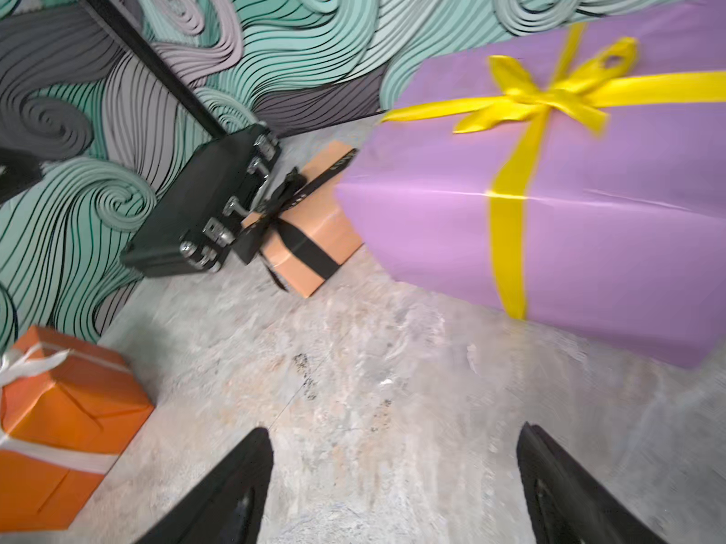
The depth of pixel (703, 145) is 12.0cm.
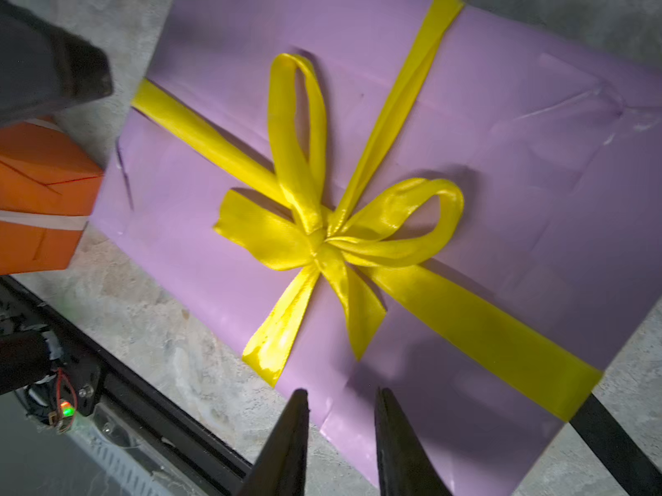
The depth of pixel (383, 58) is 10.8cm.
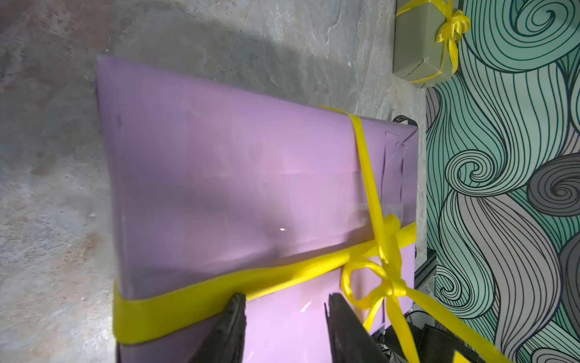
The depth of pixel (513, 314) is 52.2cm.
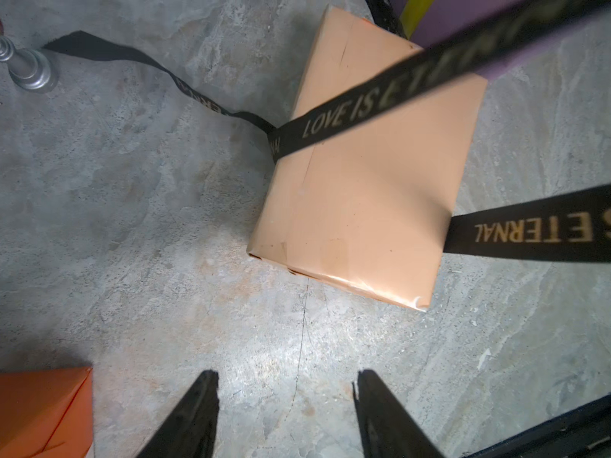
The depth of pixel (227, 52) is 21.8cm.
